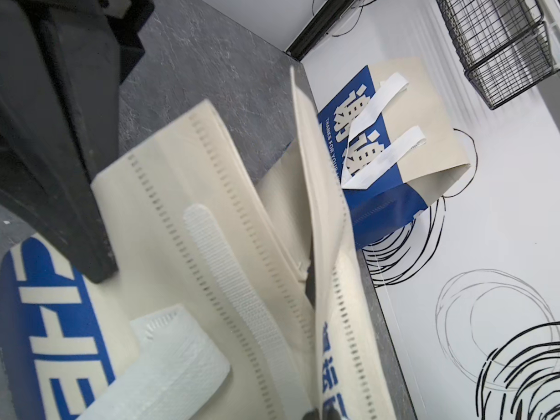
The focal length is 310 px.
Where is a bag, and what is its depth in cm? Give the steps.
Pixel: (391, 96)
Edges: (355, 76), (416, 213)
Size in pixels = √((416 − 355)² + (213 − 76)²) = 150 px
True size ≈ 21.5 cm
Distance = focal length × true size ÷ size in pixels = 310 × 21.5 ÷ 150 = 44.4 cm
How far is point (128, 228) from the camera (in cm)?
10.3
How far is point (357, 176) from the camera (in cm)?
41.3
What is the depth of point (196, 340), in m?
0.097
